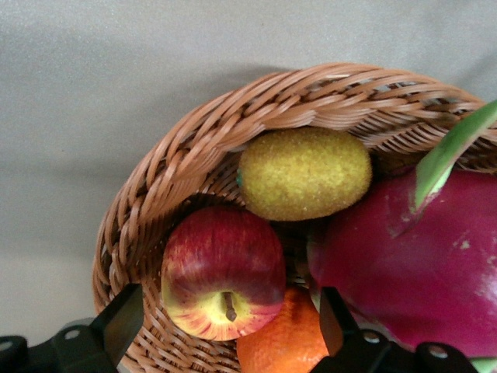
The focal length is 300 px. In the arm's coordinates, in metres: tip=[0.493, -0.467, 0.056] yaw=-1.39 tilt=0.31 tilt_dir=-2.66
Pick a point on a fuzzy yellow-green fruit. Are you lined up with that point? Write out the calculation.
Fuzzy yellow-green fruit: at (304, 172)
Spot straight below the gripper: (232, 303)
Gap right in the image ~ 0.034 m
Gap up in the image ~ 0.076 m
Image right, in the arm's axes = (cos(yaw), sin(yaw)) = (cos(-1.39), sin(-1.39)) = (0.180, -0.984)
Image up, in the arm's axes = (-sin(yaw), cos(yaw)) = (0.984, 0.180)
Move = gap right * image right + gap up * image up = 0.034 * (0.180, -0.984) + 0.076 * (0.984, 0.180) = (0.081, -0.020) m
Target = tip + move = (0.493, -0.467) + (0.081, -0.020) = (0.574, -0.487) m
Length of the move = sqrt(0.081**2 + (-0.020)**2) = 0.083 m
Lined up (within 0.02 m)? 0.083 >= 0.02, so no
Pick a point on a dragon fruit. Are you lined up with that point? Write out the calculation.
Dragon fruit: at (411, 260)
Spot straight below the gripper: (232, 303)
Gap right in the image ~ 0.075 m
Gap up in the image ~ 0.043 m
Image right, in the arm's axes = (cos(yaw), sin(yaw)) = (cos(-1.39), sin(-1.39)) = (0.180, -0.984)
Image up, in the arm's axes = (-sin(yaw), cos(yaw)) = (0.984, 0.180)
Move = gap right * image right + gap up * image up = 0.075 * (0.180, -0.984) + 0.043 * (0.984, 0.180) = (0.056, -0.066) m
Target = tip + move = (0.493, -0.467) + (0.056, -0.066) = (0.549, -0.533) m
Length of the move = sqrt(0.056**2 + (-0.066)**2) = 0.087 m
Lined up (within 0.02 m)? 0.087 >= 0.02, so no
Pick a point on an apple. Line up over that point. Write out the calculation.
Apple: at (224, 272)
Spot straight below the gripper: (232, 303)
Gap right in the image ~ -0.003 m
Gap up in the image ~ 0.029 m
Image right, in the arm's axes = (cos(yaw), sin(yaw)) = (cos(-1.39), sin(-1.39)) = (0.180, -0.984)
Image up, in the arm's axes = (-sin(yaw), cos(yaw)) = (0.984, 0.180)
Move = gap right * image right + gap up * image up = -0.003 * (0.180, -0.984) + 0.029 * (0.984, 0.180) = (0.028, 0.008) m
Target = tip + move = (0.493, -0.467) + (0.028, 0.008) = (0.521, -0.459) m
Length of the move = sqrt(0.028**2 + 0.008**2) = 0.029 m
Lined up already (within 0.02 m)? 0.029 >= 0.02, so no
